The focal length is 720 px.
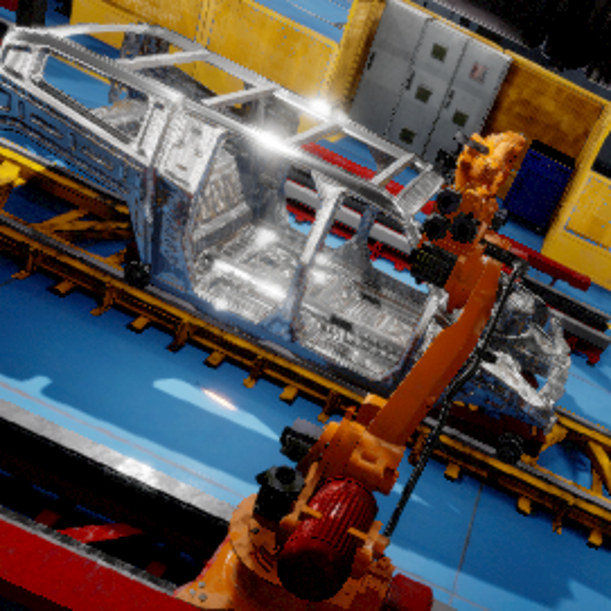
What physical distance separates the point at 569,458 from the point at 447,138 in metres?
7.16

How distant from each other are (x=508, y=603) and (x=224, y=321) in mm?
3015

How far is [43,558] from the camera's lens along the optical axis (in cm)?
340

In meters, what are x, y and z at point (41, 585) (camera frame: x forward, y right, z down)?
(3.28, -1.09, 1.21)

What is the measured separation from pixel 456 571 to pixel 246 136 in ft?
10.9

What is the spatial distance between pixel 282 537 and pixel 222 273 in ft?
11.9

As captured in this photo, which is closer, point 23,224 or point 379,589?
point 379,589

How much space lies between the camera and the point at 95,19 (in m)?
12.4

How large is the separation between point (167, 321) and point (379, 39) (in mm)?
7593

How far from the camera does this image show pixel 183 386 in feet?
18.7

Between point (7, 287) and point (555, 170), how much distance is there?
8370 millimetres

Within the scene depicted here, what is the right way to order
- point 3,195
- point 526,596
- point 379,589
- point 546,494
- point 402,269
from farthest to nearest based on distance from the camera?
point 402,269, point 3,195, point 546,494, point 526,596, point 379,589

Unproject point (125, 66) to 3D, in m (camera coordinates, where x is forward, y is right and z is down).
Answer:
(5.52, -1.14, -1.59)

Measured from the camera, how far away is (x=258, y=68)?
11.7 m

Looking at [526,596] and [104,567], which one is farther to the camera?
[526,596]

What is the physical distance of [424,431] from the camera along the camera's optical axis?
224 inches

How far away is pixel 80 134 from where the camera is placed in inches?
219

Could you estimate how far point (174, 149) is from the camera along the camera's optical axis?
5414 mm

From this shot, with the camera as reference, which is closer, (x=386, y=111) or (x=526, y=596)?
(x=526, y=596)

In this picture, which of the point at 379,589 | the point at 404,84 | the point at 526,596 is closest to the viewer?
the point at 379,589

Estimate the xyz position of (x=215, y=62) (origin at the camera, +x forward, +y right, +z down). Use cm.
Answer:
(664, -67, -200)

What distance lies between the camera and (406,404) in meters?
3.66

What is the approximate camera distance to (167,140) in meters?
5.43
